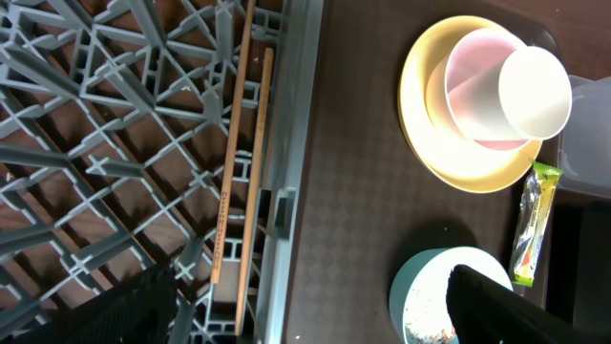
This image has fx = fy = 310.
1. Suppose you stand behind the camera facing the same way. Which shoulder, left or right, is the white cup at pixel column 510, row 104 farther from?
left
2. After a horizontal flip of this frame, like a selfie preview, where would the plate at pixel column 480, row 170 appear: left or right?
left
